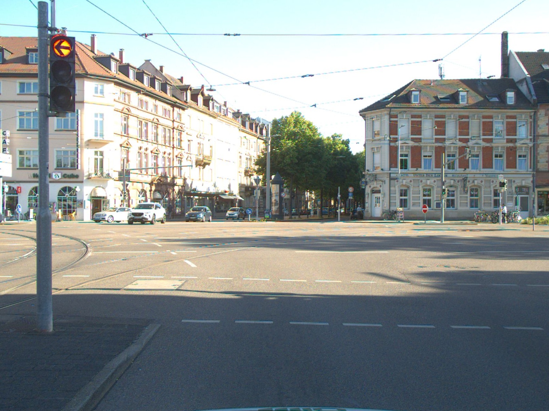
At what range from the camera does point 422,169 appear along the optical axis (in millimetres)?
57853

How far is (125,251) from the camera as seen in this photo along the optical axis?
16172 millimetres

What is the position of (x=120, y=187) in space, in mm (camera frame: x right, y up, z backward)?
(-16721, 1870, -60323)

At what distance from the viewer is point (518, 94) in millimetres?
60371

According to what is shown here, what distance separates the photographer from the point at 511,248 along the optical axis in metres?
18.5

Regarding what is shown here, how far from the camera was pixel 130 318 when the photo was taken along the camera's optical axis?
7.05 metres

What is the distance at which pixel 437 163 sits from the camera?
57984 mm

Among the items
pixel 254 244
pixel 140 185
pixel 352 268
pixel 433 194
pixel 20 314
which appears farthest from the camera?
pixel 140 185

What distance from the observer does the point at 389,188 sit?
2276 inches

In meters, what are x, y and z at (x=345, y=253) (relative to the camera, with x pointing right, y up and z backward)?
(2.08, -1.35, -16.22)

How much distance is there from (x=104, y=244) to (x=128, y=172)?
1595 inches

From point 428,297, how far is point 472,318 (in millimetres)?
1624

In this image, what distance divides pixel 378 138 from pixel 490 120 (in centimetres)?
1183

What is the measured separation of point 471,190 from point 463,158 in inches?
135

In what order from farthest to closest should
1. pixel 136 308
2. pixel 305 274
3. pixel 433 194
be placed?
pixel 433 194, pixel 305 274, pixel 136 308

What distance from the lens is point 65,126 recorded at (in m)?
57.3

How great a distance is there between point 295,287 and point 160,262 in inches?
181

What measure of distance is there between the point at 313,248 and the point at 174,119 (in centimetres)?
5850

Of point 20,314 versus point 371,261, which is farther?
point 371,261

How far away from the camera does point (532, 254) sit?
16.6m

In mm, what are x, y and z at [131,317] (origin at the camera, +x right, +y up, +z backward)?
(-1822, -1361, -7072)

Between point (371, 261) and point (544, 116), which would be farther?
point (544, 116)

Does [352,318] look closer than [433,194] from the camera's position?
Yes
